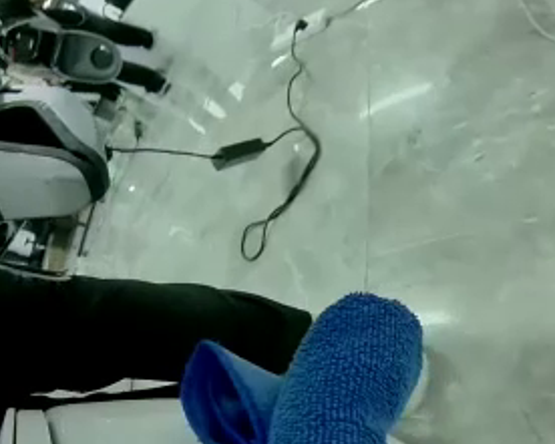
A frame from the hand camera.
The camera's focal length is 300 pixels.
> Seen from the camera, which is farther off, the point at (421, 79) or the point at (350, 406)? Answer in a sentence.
The point at (421, 79) is further away.
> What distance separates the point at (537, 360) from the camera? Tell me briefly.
Approximately 10.6 inches.
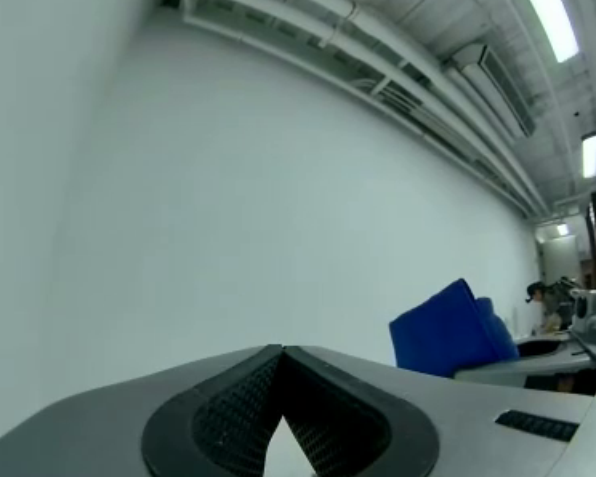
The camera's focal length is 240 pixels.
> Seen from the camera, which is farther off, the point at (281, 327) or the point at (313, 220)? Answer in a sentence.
The point at (313, 220) is further away.
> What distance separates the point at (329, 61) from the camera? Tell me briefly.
Approximately 53.8 inches.
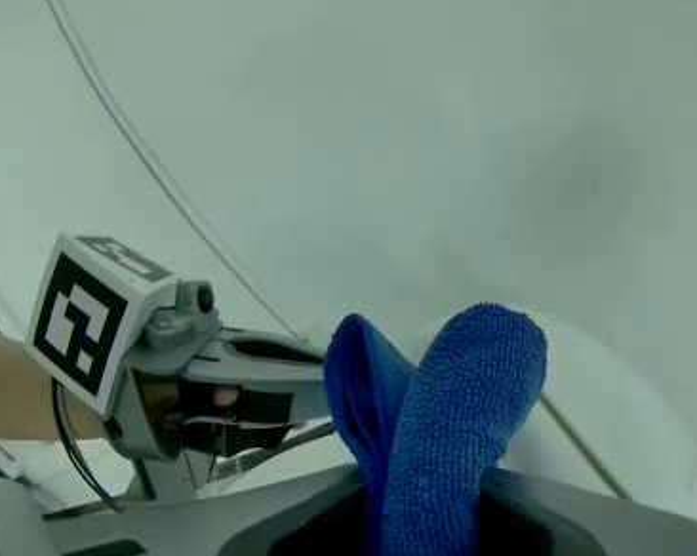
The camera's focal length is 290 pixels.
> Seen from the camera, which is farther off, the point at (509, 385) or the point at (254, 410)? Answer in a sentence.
The point at (254, 410) is further away.
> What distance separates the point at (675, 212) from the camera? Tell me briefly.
Approximately 8.4 inches.
